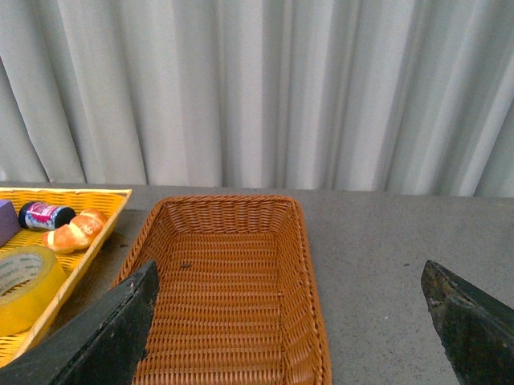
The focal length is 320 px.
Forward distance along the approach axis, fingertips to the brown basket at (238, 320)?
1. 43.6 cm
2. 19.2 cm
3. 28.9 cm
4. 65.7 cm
2
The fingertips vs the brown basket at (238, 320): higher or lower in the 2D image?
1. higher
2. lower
1
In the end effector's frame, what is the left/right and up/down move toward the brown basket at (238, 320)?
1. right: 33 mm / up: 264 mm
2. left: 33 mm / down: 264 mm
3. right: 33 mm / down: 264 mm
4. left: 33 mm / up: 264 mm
2
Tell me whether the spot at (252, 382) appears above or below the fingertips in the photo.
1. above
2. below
2
